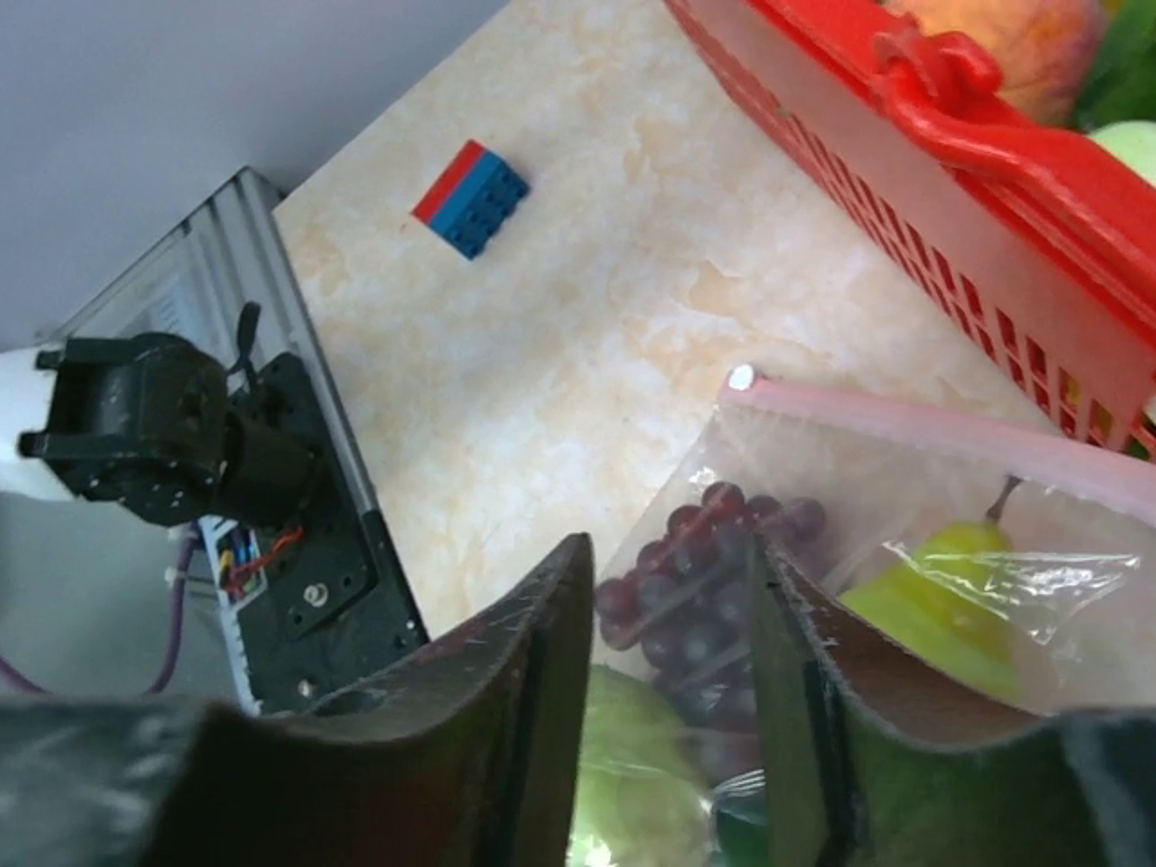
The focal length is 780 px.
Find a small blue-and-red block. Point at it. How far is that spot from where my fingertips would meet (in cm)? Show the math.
Where the fingertips would meet: pixel (671, 547), depth ≈ 14.9 cm
Small blue-and-red block: pixel (470, 199), depth ≈ 49.0 cm
Forward = object depth − fingertip depth = 49.0 − 14.9 = 34.1 cm
Right of the fingertips ≈ -13.6 cm
Down from the fingertips ≈ -17.1 cm
Straight-line distance = √(forward² + right² + down²) = √(34.1² + (-13.6)² + (-17.1)²) = 40.5 cm
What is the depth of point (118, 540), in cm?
56.1
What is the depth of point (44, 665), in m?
0.549
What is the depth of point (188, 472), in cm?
40.0
